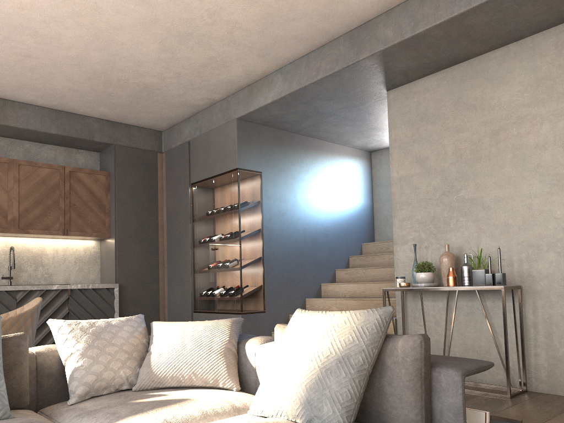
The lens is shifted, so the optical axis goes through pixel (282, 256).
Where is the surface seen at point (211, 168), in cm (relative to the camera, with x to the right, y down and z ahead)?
(-85, -104, 582)

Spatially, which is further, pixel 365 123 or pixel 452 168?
pixel 365 123

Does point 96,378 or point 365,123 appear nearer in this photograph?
point 96,378

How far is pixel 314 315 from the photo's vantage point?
1967mm

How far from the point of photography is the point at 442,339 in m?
4.32

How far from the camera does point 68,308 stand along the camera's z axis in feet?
18.7

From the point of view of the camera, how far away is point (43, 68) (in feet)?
15.6

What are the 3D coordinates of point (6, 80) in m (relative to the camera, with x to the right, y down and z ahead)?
(-2.82, -1.81, 4.99)

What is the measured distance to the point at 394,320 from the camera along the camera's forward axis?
15.3ft

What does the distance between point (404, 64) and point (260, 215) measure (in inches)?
88.3

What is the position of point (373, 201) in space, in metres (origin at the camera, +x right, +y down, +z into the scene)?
(1.32, -0.78, 7.00)

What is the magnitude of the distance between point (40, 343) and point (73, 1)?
11.8ft

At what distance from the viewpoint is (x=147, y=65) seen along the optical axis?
4.75m

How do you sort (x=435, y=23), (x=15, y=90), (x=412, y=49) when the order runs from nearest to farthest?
(x=435, y=23) < (x=412, y=49) < (x=15, y=90)

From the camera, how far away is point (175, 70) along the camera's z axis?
489cm

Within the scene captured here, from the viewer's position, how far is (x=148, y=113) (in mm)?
6043

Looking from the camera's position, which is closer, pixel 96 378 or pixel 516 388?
pixel 96 378

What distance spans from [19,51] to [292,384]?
4.27 metres

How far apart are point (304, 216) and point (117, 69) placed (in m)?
2.65

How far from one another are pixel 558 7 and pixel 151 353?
3.56 metres

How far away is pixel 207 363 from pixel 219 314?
10.8 feet

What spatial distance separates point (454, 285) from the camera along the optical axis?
13.0 feet

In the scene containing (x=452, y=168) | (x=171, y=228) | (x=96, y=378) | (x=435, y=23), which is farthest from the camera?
(x=171, y=228)
